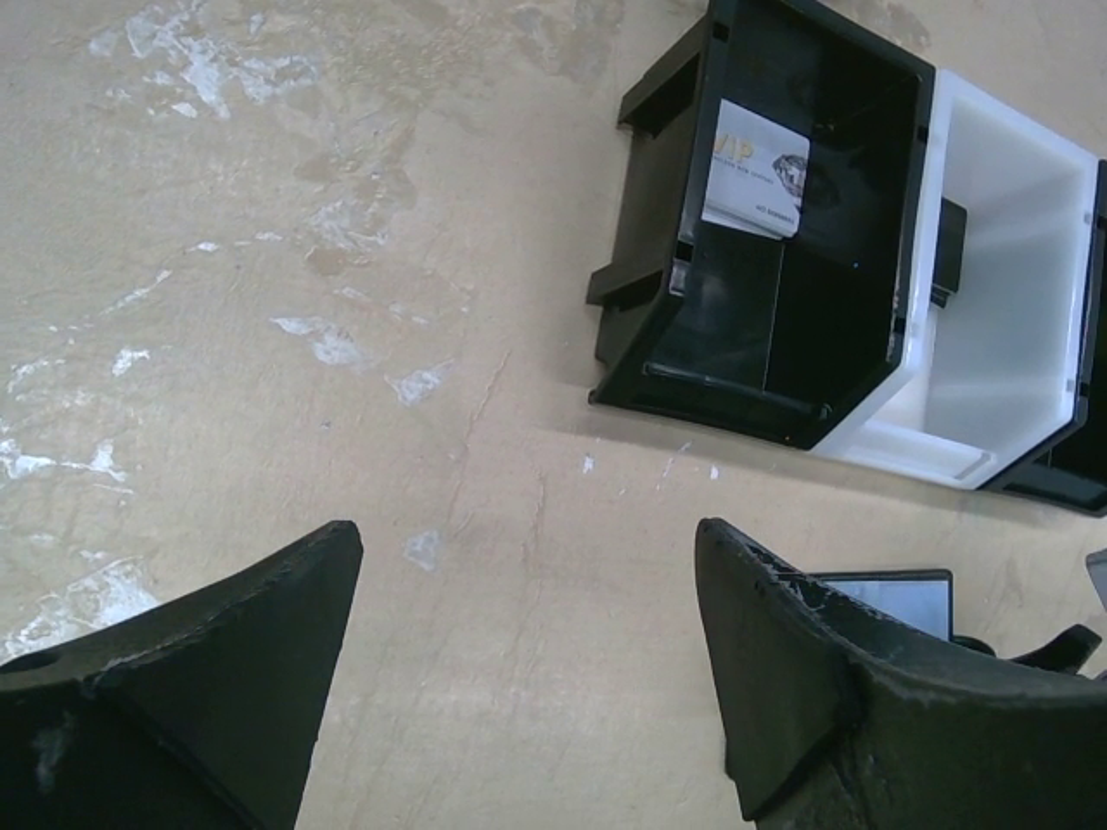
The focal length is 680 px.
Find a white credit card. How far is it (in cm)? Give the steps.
Pixel: (758, 159)
Edge pixels: (749, 230), (766, 120)
Apparent size = √((766 - 749)² + (230 - 120)²) = 111 px
Physical size ≈ 5.7 cm
Depth = focal length · physical size / apparent size = 680 · 5.7 / 111 = 34.9 cm
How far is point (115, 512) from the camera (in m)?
0.244
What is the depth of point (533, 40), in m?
0.311
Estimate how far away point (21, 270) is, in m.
0.235
